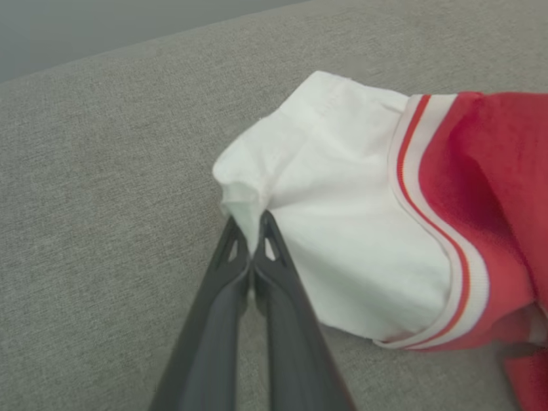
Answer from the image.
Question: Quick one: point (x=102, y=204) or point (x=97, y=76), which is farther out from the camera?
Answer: point (x=97, y=76)

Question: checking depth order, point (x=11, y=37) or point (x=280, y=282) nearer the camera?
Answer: point (x=280, y=282)

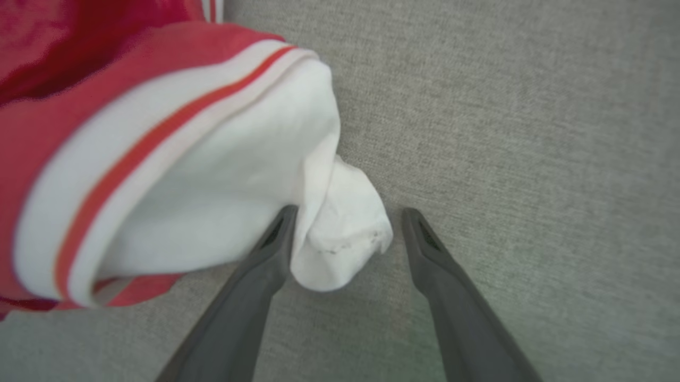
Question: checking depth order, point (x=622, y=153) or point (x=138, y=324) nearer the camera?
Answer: point (x=622, y=153)

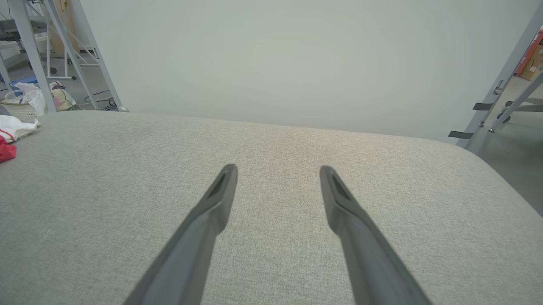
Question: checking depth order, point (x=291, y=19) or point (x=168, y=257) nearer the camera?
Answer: point (x=168, y=257)

